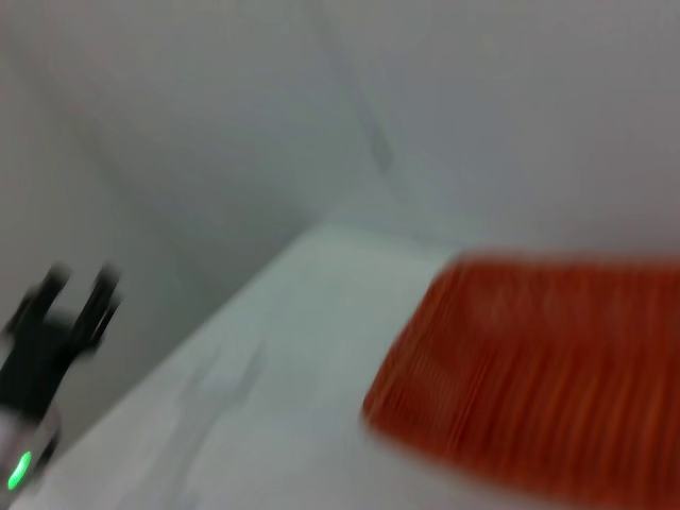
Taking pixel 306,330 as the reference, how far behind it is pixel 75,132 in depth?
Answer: About 12.7in
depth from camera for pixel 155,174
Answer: About 40.1in
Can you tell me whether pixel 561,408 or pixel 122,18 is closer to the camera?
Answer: Pixel 561,408
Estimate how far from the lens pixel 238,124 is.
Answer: About 31.5in
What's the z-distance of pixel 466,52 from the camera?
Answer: About 21.2in
